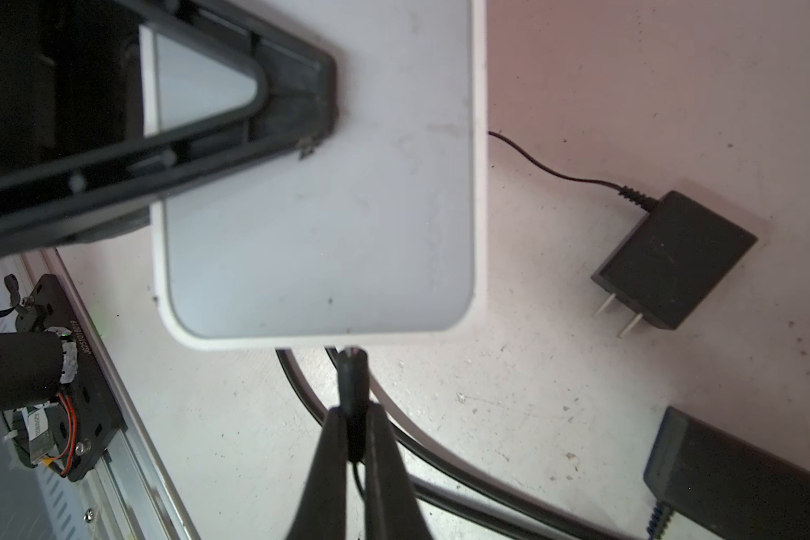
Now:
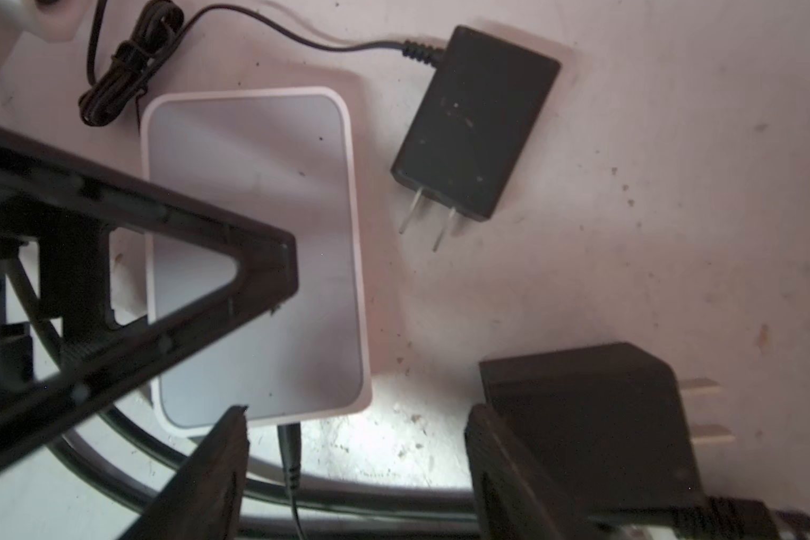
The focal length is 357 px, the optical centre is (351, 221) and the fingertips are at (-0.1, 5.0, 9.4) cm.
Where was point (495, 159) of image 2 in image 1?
[688, 290]
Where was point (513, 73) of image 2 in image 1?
[715, 235]
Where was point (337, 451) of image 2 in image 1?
[499, 457]
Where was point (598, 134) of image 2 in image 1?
[781, 292]
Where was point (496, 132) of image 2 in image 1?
[692, 272]
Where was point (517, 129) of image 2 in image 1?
[711, 275]
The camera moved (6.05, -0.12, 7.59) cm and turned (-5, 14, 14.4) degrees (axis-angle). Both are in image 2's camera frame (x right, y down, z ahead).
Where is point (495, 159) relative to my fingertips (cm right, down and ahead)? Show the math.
Match in image 1: (688, 290)
Lens distortion: small
Without the rotation = (688, 290) rotated by (5, -14, -14.4) degrees = (553, 188)
Parallax in x = 553 − 495 = 58 px
Pixels from centre = 553 − 351 = 202 px
Depth = (focal length × move right − pixels from centre × move ahead) ÷ parallax = (357 × 6.05 − 202 × 7.59) ÷ 58 = (2159.85 − 1533.18) ÷ 58 = 626.67 ÷ 58 = 10.8 cm
Right of the camera = (x − centre x) × depth ÷ focal length = (495 − 351) × 10.8 ÷ 357 = 4.4 cm
Down from the camera = (y − centre y) × depth ÷ focal length = (159 − 221) × 10.8 ÷ 357 = -1.9 cm
From the fingertips = (right, down, depth) − fingertips = (4.4, -1.9, 10.8) − (-0.1, 5.0, 9.4) = (4.5, -6.9, 1.4) cm
Between the fingers? no
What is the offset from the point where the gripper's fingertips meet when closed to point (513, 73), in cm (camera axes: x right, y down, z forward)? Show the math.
Match in image 1: (715, 235)
Lens distortion: small, but non-square pixels can throw off triangulation
Depth by eye ≈ 10.7 cm
Right of the camera ≈ 4.9 cm
Down from the camera ≈ -4.2 cm
From the fingertips = (right, down, depth) − fingertips = (4.9, -4.2, 10.7) − (-0.1, 5.0, 9.4) = (5.0, -9.2, 1.3) cm
Between the fingers? no
